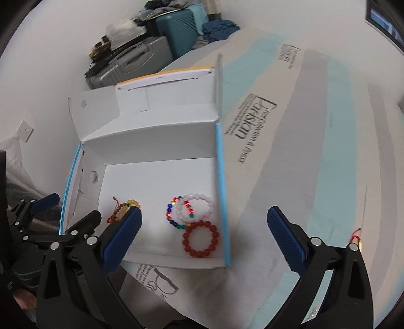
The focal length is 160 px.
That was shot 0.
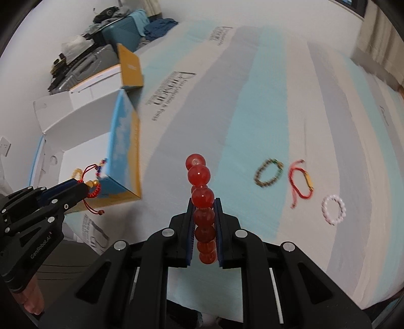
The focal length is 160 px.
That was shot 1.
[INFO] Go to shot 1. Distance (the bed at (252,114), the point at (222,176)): 19 centimetres
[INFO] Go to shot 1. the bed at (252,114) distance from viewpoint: 38 centimetres
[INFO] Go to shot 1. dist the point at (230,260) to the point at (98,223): 35 centimetres
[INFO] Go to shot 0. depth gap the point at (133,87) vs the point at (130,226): 34 centimetres
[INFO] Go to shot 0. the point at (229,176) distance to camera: 34 centimetres
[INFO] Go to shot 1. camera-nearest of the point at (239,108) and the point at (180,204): the point at (180,204)
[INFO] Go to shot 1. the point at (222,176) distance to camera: 31 centimetres
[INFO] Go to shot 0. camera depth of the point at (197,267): 16 centimetres
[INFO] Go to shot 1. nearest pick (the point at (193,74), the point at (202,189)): the point at (202,189)
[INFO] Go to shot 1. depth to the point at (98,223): 28 centimetres
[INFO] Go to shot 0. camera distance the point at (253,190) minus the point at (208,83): -11 centimetres
